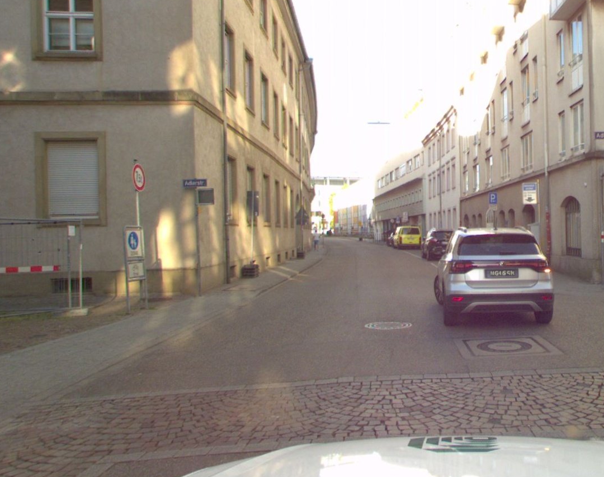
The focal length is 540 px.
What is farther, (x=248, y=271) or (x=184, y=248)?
(x=248, y=271)

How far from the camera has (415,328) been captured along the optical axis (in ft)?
26.9

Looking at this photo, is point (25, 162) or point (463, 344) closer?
point (463, 344)

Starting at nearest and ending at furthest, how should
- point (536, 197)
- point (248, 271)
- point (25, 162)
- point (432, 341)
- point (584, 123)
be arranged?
point (432, 341)
point (584, 123)
point (25, 162)
point (536, 197)
point (248, 271)

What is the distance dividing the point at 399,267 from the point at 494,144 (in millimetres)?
8093

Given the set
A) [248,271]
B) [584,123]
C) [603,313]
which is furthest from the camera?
[248,271]

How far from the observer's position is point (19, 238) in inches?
631

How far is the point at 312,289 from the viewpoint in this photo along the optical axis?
15.6 metres

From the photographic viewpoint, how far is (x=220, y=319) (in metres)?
11.0

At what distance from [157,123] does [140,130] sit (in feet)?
1.55

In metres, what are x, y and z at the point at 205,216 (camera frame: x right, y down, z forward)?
(-2.44, -0.61, 16.08)

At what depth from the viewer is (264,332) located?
29.6 ft

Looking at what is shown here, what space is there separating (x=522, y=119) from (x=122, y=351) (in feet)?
57.3

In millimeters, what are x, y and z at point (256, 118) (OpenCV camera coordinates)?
(-1586, -4748, 22793)

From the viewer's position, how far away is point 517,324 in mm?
7714

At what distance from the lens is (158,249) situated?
15.5m

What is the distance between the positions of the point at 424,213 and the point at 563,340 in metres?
44.8

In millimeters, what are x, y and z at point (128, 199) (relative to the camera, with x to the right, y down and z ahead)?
(-4204, -996, 15589)

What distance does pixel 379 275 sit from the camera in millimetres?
18649

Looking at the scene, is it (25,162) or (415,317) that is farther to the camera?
(25,162)

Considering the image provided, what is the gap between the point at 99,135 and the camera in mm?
15687

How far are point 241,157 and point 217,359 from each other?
13607 mm

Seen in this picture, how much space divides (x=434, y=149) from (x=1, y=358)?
1653 inches
